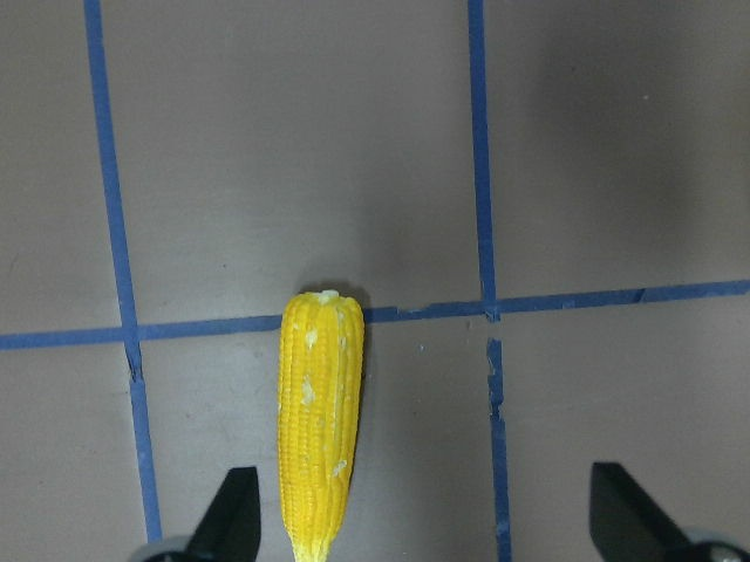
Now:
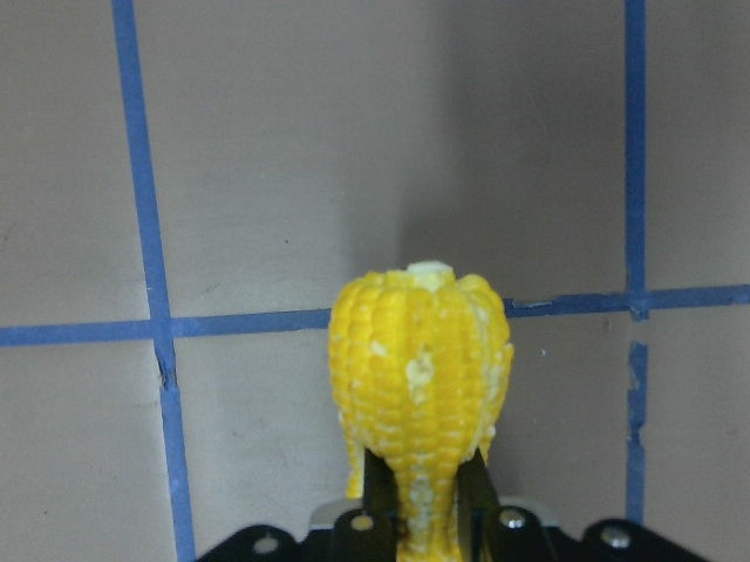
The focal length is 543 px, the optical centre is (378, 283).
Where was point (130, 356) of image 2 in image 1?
[106, 355]
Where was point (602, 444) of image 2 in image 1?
[471, 418]
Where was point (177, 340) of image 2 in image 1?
[142, 342]
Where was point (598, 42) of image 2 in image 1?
[451, 117]
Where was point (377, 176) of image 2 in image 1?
[292, 216]
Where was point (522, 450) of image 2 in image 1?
[409, 423]
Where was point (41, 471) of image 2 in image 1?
[36, 447]
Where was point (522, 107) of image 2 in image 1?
[397, 164]
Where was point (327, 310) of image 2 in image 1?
[256, 318]
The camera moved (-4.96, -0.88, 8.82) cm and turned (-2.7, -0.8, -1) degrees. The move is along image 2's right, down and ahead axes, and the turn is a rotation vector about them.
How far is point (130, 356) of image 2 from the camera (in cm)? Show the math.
In image 1: (106, 355)
Lens distortion: small
With the camera's turn undone = (106, 355) rotated by (2.7, 0.8, 1) degrees = (116, 324)
Shift in y = 324 - 356 = -32 px
Pixels from centre = 324 - 283 = 41 px
Depth = (focal length × move down - pixels from centre × move ahead) / shift = (543 × (-0.88) - 41 × 8.82) / (-32) = (-477.84 - 361.62) / (-32) = -839.46 / (-32) = 26.2 cm
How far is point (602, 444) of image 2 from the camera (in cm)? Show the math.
In image 1: (471, 418)
Lens distortion: small
With the camera's turn undone = (471, 418) rotated by (2.7, 0.8, 1) degrees = (476, 393)
Shift in x = 476 - 602 = -126 px
Pixels from centre = 476 - 378 = 98 px
Depth = (focal length × move right - pixels from centre × move ahead) / shift = (543 × (-4.96) - 98 × 8.82) / (-126) = (-2693.28 - 864.36) / (-126) = -3557.64 / (-126) = 28.2 cm
